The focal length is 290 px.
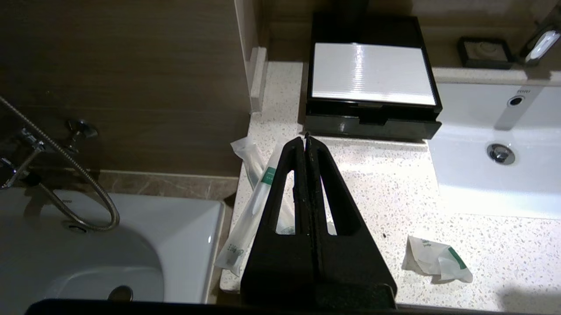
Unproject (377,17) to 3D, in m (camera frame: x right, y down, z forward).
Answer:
(0.201, -0.292, 0.591)

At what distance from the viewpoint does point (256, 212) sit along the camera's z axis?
406 millimetres

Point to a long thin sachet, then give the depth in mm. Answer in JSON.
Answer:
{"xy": [250, 214], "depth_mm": 406}

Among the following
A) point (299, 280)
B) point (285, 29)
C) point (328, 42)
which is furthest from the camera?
point (285, 29)

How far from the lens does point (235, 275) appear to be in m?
0.377

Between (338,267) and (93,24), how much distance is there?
0.491 m

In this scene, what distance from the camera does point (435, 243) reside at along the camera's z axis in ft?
1.179

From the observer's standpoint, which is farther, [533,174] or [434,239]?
[533,174]

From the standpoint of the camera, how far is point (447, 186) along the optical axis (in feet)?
1.915

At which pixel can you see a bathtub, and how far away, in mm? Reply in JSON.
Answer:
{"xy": [88, 245], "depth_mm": 796}

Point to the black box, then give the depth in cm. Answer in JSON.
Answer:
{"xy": [372, 83], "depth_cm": 48.0}

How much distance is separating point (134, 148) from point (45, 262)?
0.547 meters

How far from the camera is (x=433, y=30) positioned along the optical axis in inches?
24.02

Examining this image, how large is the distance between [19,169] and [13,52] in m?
0.218

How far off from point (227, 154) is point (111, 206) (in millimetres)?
273

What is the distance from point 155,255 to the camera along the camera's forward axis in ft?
2.118

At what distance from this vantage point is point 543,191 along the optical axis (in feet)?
1.901

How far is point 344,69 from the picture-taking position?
1.644 ft

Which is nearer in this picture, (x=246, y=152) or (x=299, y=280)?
(x=299, y=280)

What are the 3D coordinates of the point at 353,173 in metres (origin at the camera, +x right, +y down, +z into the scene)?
(0.118, 0.025, 0.463)
